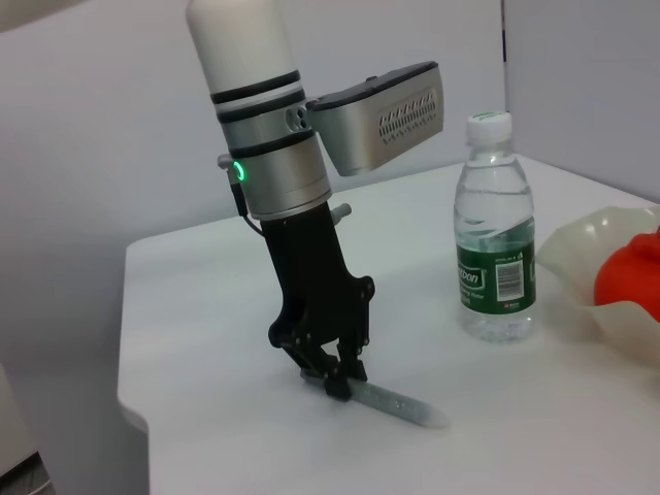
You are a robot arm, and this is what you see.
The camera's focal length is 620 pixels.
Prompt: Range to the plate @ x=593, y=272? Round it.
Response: 53cm.

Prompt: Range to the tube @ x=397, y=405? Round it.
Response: 43cm.

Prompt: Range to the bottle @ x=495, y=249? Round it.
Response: 46cm.

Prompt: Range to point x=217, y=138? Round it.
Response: 87cm.

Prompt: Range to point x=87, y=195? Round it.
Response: 85cm.

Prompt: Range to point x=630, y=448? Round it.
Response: 38cm.

